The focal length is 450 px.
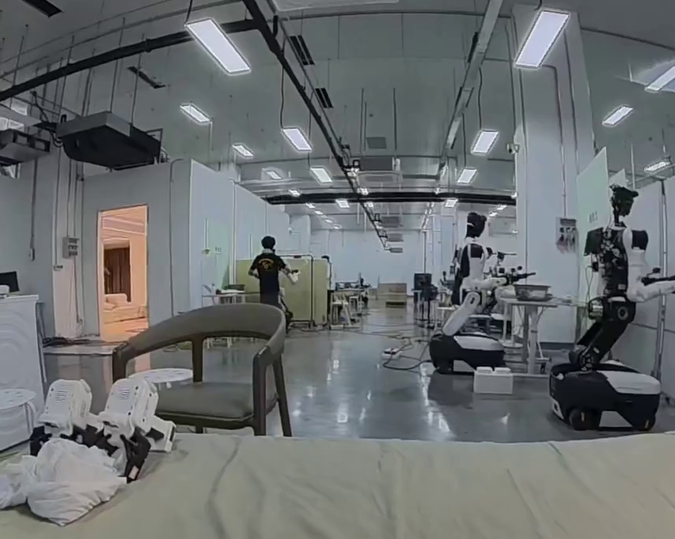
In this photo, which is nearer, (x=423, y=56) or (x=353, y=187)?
(x=423, y=56)

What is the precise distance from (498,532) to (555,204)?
589.5 cm

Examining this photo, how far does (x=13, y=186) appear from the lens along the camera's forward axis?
6.333m

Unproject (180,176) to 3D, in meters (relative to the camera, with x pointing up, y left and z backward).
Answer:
(1.599, 2.546, -7.097)

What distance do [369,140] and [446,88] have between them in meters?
1.906

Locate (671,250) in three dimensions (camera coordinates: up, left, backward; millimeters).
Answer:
(280, -2536, -2846)

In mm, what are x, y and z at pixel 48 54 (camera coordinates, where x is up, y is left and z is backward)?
(3524, 4316, -5563)

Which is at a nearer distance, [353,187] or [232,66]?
[232,66]

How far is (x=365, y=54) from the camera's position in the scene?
22.204 feet

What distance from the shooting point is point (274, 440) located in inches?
38.67

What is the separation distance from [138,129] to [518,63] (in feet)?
17.985

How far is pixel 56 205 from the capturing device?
658.6 cm

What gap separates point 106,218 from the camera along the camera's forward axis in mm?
7199

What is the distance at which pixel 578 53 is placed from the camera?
5569mm

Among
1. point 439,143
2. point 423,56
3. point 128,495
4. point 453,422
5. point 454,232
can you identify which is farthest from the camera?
point 439,143

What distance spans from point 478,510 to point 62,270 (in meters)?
7.732

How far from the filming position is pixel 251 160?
827.8cm

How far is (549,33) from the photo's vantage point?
3778 millimetres

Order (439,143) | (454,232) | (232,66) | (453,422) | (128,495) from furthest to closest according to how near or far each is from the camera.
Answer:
1. (439,143)
2. (454,232)
3. (232,66)
4. (453,422)
5. (128,495)

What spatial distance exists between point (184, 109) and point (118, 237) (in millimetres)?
2433

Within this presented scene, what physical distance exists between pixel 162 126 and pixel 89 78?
5.009 ft

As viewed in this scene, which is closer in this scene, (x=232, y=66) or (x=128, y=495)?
(x=128, y=495)

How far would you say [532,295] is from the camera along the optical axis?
396.6 cm
